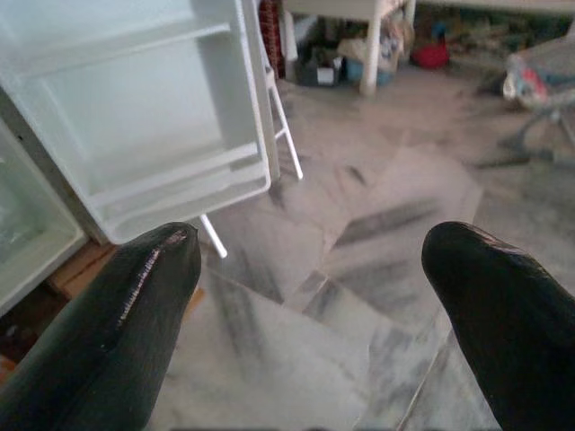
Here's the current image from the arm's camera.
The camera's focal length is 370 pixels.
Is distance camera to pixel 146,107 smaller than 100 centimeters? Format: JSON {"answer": true}
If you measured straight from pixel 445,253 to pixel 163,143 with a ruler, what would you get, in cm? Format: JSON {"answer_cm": 71.4}
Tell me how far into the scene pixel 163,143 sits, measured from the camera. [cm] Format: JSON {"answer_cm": 72.8}
